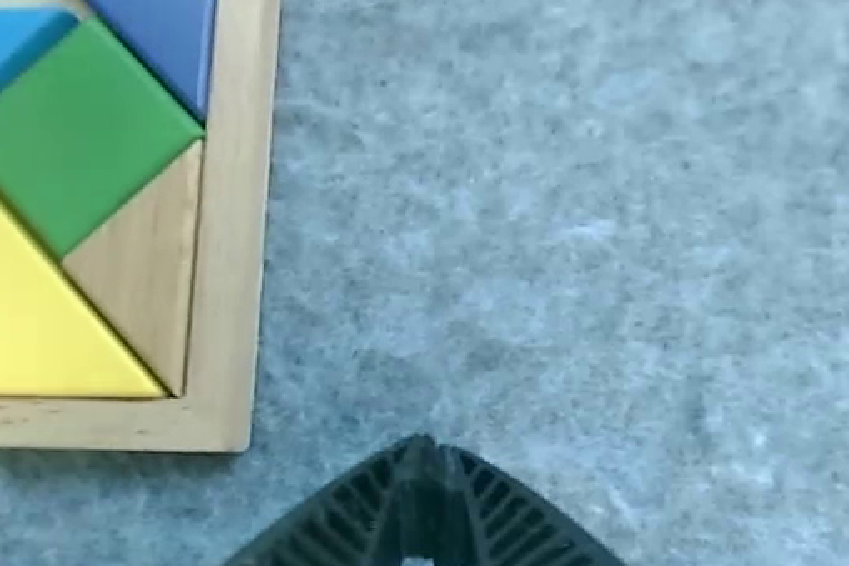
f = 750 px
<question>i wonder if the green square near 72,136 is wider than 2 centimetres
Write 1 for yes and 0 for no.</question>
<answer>1</answer>
